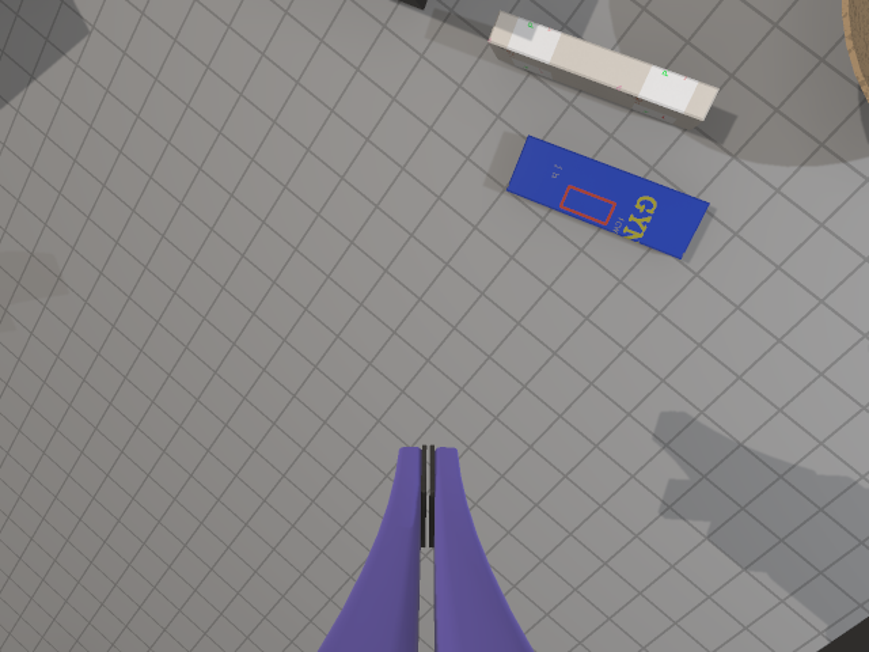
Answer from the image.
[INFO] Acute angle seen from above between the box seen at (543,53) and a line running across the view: 22 degrees
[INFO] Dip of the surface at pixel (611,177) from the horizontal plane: 1 degree
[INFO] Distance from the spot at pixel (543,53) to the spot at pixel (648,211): 8 cm
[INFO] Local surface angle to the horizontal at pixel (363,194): 0 degrees
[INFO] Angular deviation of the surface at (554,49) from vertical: 90 degrees
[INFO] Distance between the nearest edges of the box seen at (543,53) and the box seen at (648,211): 3 cm
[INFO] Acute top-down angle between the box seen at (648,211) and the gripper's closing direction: 20 degrees
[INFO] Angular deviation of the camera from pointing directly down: 19 degrees
